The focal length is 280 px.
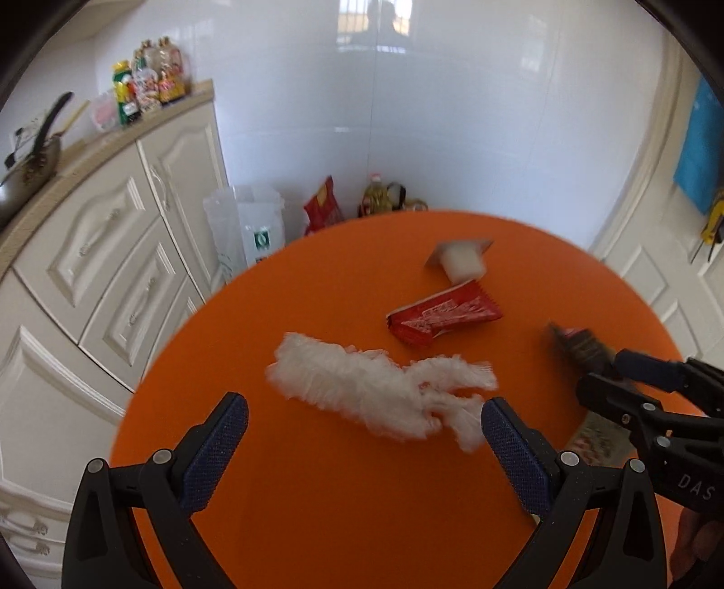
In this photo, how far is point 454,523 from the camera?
0.16 meters

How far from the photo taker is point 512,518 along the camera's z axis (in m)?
0.15

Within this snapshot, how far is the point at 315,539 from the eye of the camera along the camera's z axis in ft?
0.52

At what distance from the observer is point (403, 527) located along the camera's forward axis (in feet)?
0.54

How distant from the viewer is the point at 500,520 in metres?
0.15
